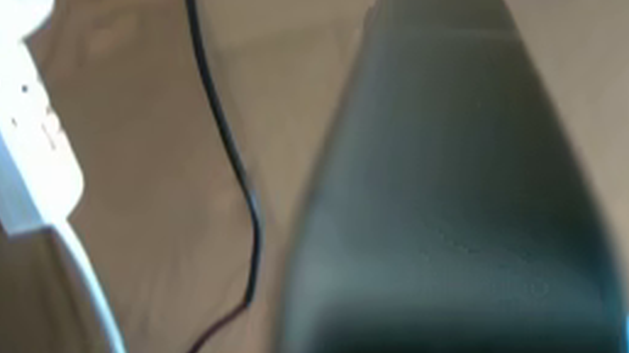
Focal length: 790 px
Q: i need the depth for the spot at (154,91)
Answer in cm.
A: About 67.6 cm
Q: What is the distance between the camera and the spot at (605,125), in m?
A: About 0.792 m
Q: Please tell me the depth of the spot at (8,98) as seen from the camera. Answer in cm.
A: About 43.3 cm
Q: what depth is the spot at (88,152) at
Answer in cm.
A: About 55.2 cm
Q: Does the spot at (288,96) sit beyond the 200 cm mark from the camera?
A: Nope
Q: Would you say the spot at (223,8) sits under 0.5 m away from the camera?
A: Nope
